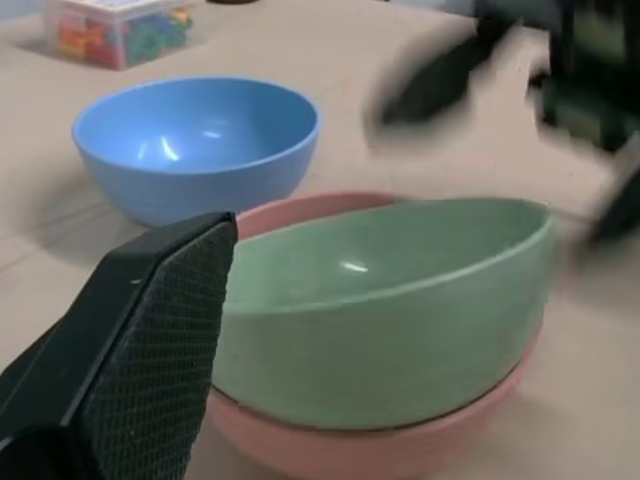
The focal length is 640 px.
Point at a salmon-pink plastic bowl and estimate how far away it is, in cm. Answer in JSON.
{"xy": [352, 459], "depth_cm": 18.5}
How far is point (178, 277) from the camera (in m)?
0.08
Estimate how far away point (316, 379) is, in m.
0.17
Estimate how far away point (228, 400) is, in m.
0.19
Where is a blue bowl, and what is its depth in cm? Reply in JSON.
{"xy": [184, 148], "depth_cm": 42.7}
